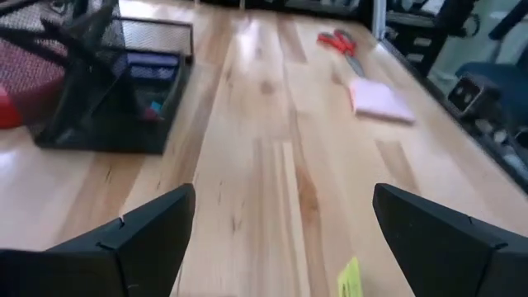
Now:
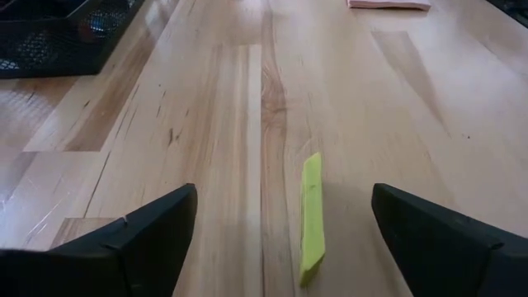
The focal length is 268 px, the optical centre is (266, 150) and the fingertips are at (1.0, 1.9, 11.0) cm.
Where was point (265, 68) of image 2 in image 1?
[297, 166]
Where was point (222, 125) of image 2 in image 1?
[272, 218]
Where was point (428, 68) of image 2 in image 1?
[418, 179]
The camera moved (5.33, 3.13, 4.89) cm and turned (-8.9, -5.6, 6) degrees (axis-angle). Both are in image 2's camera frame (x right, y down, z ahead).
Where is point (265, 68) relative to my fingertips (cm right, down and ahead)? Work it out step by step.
Match in image 1: (297, 166)
Lens distortion: small
With the camera's turn undone = (297, 166) rotated by (8.9, 5.6, -6) degrees = (323, 119)
Parallax in x = 323 − 265 = 58 px
Pixels from centre = 323 − 266 = 57 px
Depth = (focal length × move right − pixels from centre × move ahead) ÷ parallax = (268 × 5.33 − 57 × 4.89) ÷ 58 = (1428.44 − 278.73) ÷ 58 = 1149.71 ÷ 58 = 19.8 cm
Right of the camera = (x − centre x) × depth ÷ focal length = (265 − 266) × 19.8 ÷ 268 = -0.1 cm
Down from the camera = (y − centre y) × depth ÷ focal length = (68 − 150) × 19.8 ÷ 268 = -6.1 cm
From the fingertips = (right, down, depth) − fingertips = (-0.1, -6.1, 19.8) − (1.0, 1.9, 11.0) = (-1.1, -8.0, 8.8) cm
If I closed now, would that point be between the fingertips? no
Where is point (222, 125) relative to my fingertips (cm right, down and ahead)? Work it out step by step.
Match in image 1: (272, 218)
Lens distortion: small
With the camera's turn undone = (272, 218) rotated by (8.9, 5.6, -6) degrees = (303, 173)
Parallax in x = 303 − 222 = 81 px
Pixels from centre = 303 − 266 = 37 px
Depth = (focal length × move right − pixels from centre × move ahead) ÷ parallax = (268 × 5.33 − 37 × 4.89) ÷ 81 = (1428.44 − 180.93) ÷ 81 = 1247.51 ÷ 81 = 15.4 cm
Right of the camera = (x − centre x) × depth ÷ focal length = (222 − 266) × 15.4 ÷ 268 = -2.5 cm
Down from the camera = (y − centre y) × depth ÷ focal length = (125 − 150) × 15.4 ÷ 268 = -1.4 cm
From the fingertips = (right, down, depth) − fingertips = (-2.5, -1.4, 15.4) − (1.0, 1.9, 11.0) = (-3.5, -3.3, 4.4) cm
If I closed now, would that point be between the fingertips? no
